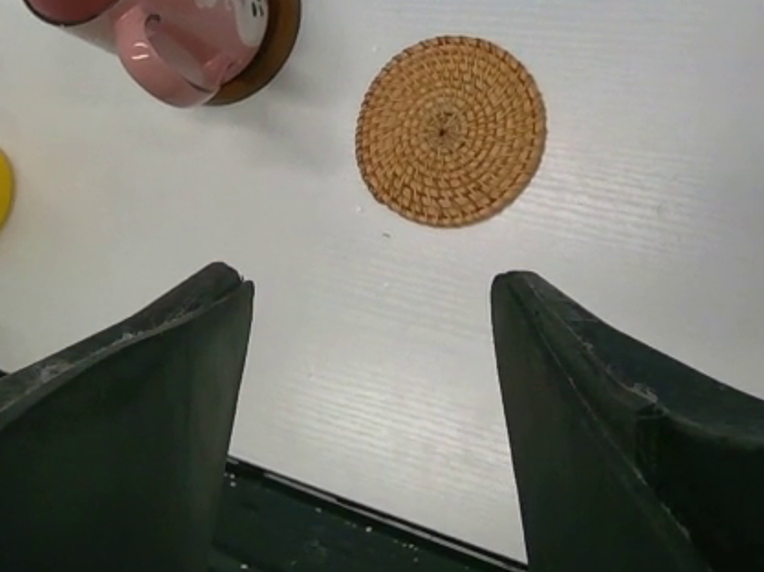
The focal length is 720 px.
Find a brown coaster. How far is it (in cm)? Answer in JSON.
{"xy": [451, 127], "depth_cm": 39.4}
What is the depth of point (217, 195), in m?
0.45
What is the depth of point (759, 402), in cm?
8.1
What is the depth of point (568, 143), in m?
0.37
